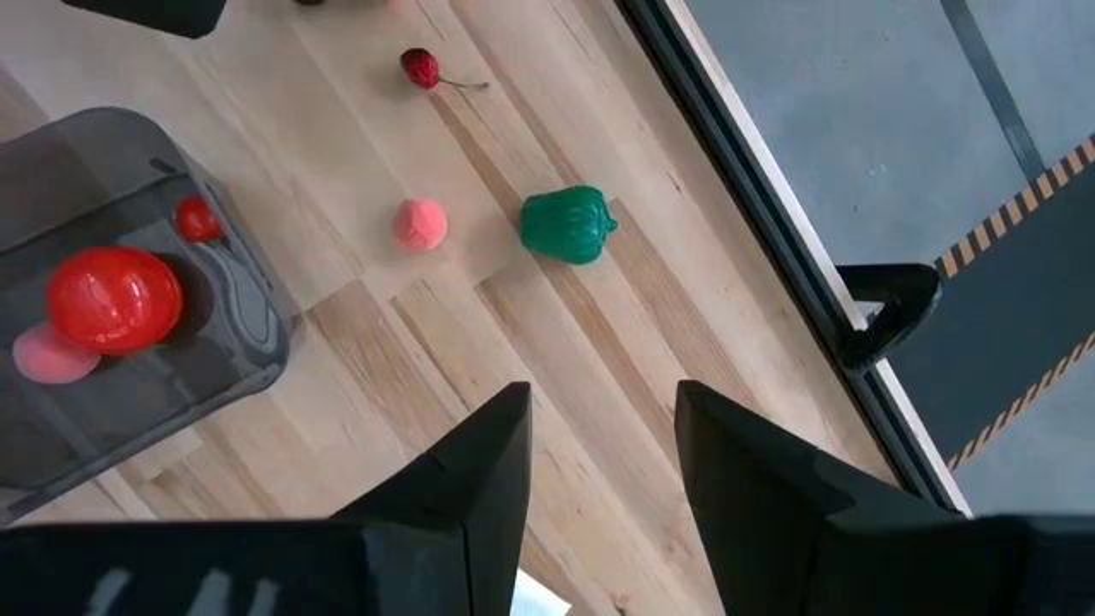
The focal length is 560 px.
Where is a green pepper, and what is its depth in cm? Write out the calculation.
Position in the image: (568, 223)
Edges: (519, 225), (616, 225)
Apparent size = 616 - 519 = 97 px
Real size ≈ 5.9 cm
Depth = focal length * real size / apparent size = 560 * 5.9 / 97 = 34.1 cm
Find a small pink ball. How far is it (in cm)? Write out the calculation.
Position in the image: (421, 223)
Edges: (394, 225), (447, 225)
Apparent size = 447 - 394 = 53 px
Real size ≈ 3.1 cm
Depth = focal length * real size / apparent size = 560 * 3.1 / 53 = 32.8 cm
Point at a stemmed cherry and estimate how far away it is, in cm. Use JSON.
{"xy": [421, 69], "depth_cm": 32.6}
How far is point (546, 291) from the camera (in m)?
0.363
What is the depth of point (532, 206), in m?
0.334
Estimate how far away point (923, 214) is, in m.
1.471
